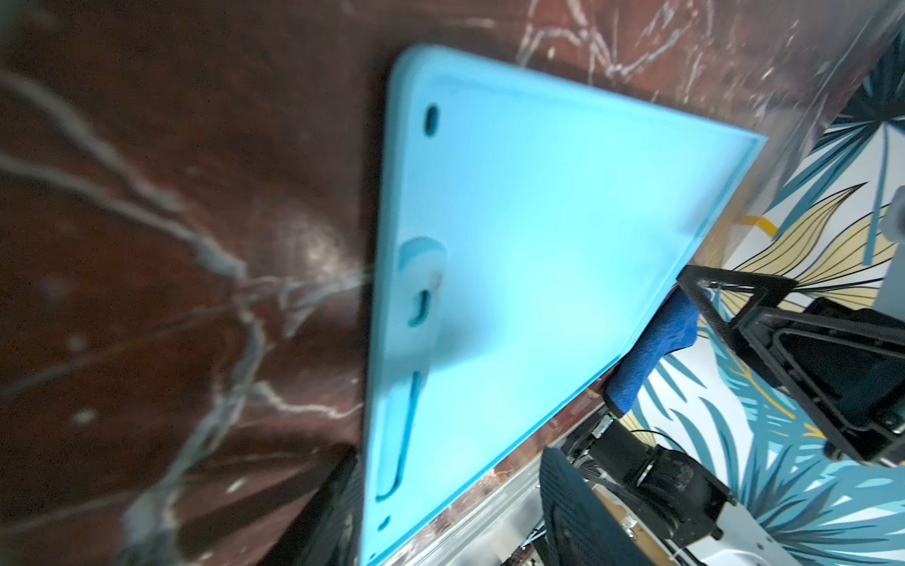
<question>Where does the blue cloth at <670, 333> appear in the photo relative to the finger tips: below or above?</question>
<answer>Above</answer>
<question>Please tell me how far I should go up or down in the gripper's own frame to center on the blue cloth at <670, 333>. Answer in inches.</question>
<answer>Down by 4.3 inches</answer>
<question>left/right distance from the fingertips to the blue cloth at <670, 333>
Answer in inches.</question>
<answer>Right by 9.1 inches</answer>
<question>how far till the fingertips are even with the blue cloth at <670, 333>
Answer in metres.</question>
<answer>0.215 metres</answer>
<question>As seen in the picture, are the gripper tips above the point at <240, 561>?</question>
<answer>Yes</answer>
